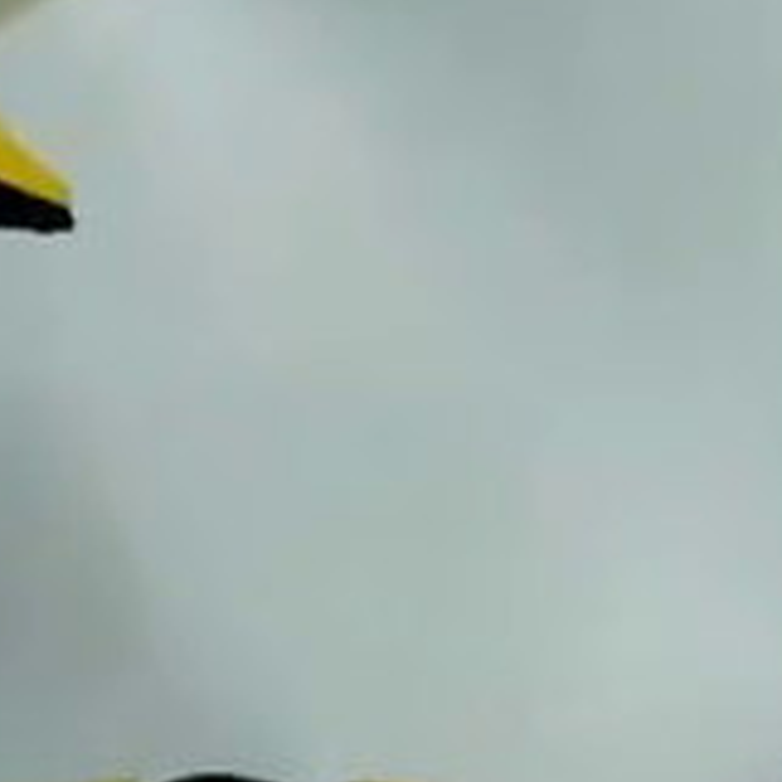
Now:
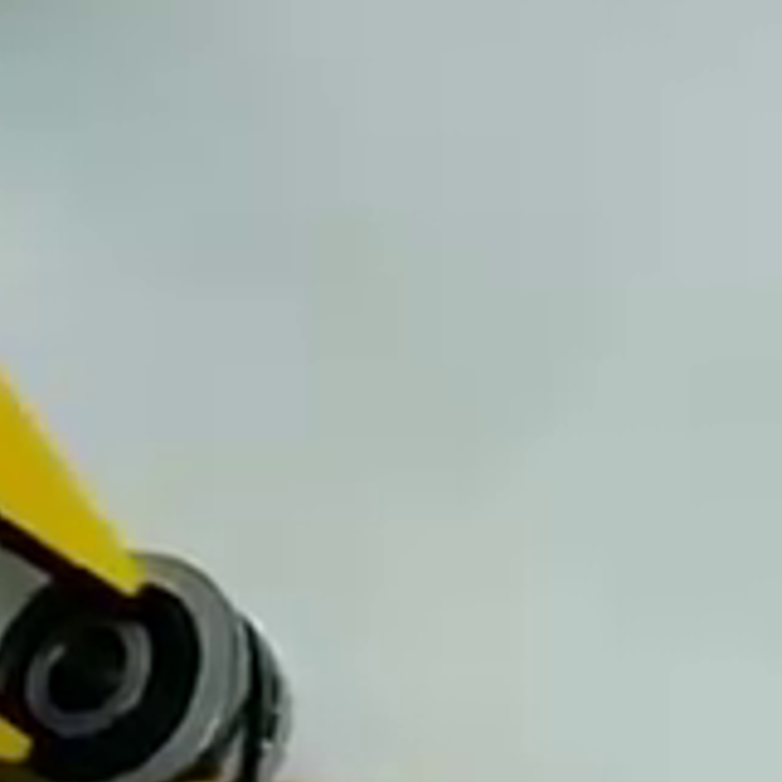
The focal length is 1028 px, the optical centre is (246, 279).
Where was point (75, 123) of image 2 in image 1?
[671, 146]
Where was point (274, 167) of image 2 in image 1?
out of view
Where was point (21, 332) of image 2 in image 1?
[649, 414]
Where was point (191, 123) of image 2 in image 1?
out of view
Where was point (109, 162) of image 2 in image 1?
[728, 220]
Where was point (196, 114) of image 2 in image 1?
out of view
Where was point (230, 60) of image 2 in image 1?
out of view
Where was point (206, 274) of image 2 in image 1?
out of view
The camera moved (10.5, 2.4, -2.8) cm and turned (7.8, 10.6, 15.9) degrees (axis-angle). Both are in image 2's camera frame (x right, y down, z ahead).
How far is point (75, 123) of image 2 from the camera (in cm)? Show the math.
Match in image 1: (671, 146)
Lens distortion: too large to triangulate
Estimated depth ~ 29.8 cm
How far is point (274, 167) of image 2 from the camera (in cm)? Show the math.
Match in image 1: out of view, so can't triangulate
Estimated depth ~ 23.6 cm
